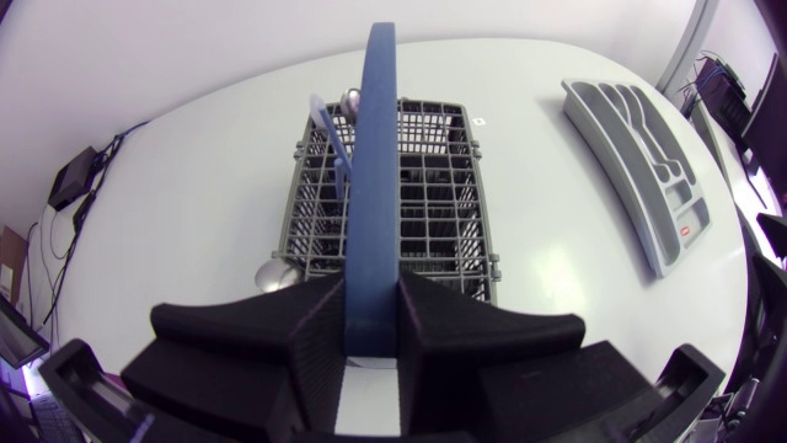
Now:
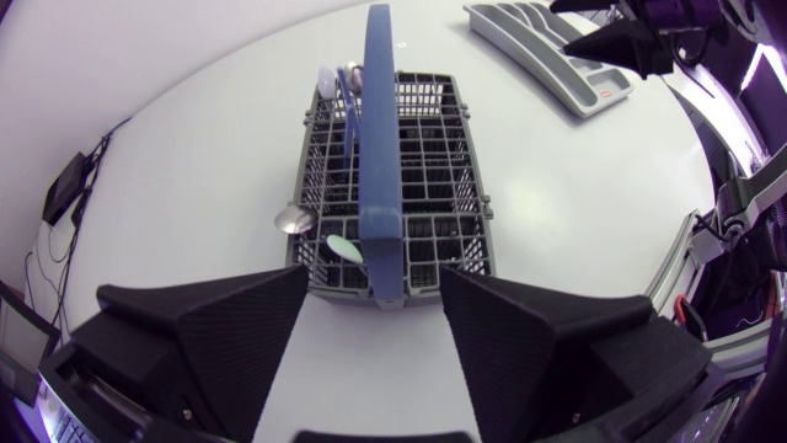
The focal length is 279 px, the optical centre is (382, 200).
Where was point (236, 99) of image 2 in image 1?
[255, 148]
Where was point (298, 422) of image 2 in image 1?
out of view
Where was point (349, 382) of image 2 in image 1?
out of view
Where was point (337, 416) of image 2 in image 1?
out of view
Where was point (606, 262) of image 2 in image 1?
out of view
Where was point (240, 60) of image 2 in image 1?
[272, 87]
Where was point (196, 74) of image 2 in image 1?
[221, 89]
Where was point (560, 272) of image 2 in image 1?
out of view
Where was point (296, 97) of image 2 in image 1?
hidden
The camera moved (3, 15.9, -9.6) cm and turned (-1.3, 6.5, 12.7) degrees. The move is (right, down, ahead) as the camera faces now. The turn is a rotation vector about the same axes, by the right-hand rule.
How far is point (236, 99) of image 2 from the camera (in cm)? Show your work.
In image 1: (255, 148)
Lens distortion: too large to triangulate
Depth by eye ~ 46.4 cm
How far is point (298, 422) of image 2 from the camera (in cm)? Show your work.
In image 1: out of view, so can't triangulate
Depth by eye ~ 22.6 cm
